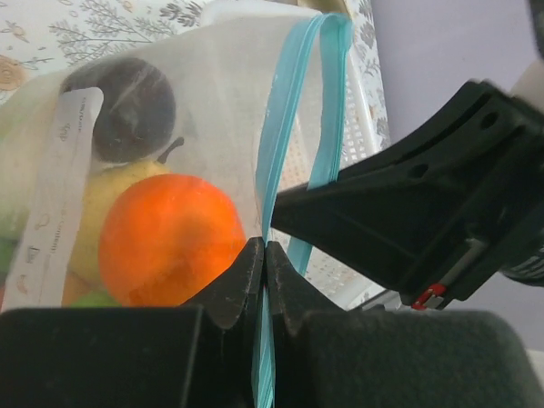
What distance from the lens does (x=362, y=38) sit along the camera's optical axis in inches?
28.87

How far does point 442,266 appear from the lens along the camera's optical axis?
163 mm

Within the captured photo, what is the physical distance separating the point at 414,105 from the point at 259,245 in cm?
76.1

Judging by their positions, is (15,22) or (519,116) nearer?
(519,116)

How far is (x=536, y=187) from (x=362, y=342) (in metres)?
0.145

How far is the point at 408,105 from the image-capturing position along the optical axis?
0.794 meters

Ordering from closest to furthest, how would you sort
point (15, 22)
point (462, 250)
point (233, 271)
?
point (233, 271) < point (462, 250) < point (15, 22)

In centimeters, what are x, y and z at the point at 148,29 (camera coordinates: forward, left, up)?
(39.3, 13.7, 19.5)

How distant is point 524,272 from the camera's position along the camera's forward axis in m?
0.169

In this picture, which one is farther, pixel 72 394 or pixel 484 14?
pixel 484 14

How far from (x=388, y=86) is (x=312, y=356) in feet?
2.868

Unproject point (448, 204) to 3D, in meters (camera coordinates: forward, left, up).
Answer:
(0.161, -0.080, 0.000)

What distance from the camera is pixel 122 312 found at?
0.034m

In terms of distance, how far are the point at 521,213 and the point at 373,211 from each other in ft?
0.196

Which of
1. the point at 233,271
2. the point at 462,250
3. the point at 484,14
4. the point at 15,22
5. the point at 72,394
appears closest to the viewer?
the point at 72,394

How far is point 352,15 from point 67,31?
22.17 inches

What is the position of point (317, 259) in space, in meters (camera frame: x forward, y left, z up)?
(0.560, -0.070, -0.087)

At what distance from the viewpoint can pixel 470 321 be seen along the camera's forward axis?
34 millimetres

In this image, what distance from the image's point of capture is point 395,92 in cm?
80.9

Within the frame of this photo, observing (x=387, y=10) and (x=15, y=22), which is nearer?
(x=15, y=22)

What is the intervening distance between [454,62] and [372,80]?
0.164 m

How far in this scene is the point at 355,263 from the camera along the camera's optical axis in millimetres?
186

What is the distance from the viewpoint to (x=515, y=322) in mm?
708
